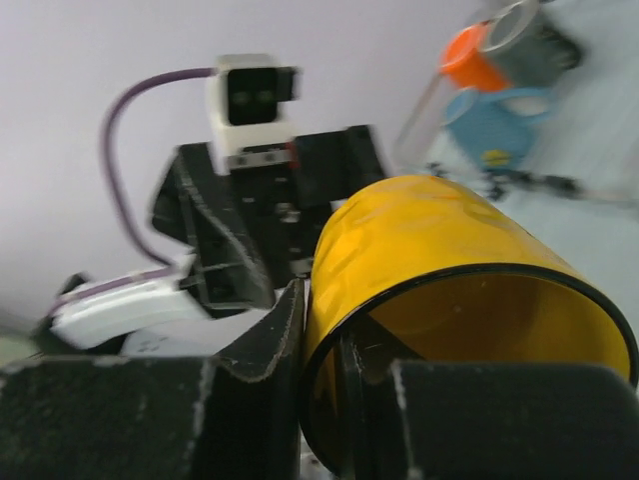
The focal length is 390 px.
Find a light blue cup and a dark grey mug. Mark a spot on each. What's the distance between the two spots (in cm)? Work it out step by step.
Light blue cup: pixel (495, 135), depth ~ 46.2 cm
Dark grey mug: pixel (524, 44), depth ~ 46.9 cm
Difference in the image plane ~ 12.0 cm
Depth difference = 46.9 - 46.2 = 0.7 cm
Straight-line distance = sqrt(difference in the image plane**2 + depth difference**2) = sqrt(12.0**2 + 0.7**2) = 12.0 cm
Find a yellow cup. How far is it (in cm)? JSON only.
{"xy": [417, 255], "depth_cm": 9.5}
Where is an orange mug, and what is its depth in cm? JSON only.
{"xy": [466, 67], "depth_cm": 56.2}
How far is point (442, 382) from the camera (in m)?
0.033
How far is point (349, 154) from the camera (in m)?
0.276
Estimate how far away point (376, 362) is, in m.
0.073
